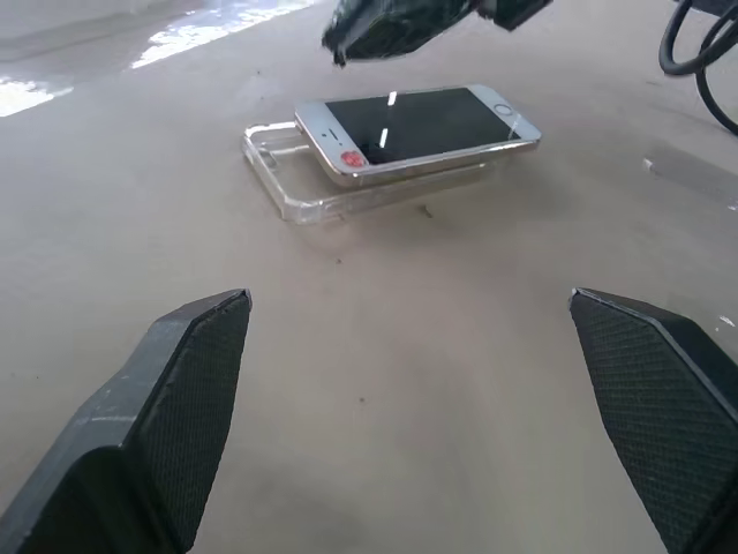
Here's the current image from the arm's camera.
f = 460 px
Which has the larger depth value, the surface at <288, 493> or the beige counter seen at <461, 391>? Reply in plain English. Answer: Of the two, the surface at <288, 493> and the beige counter seen at <461, 391>, the farther is the beige counter seen at <461, 391>.
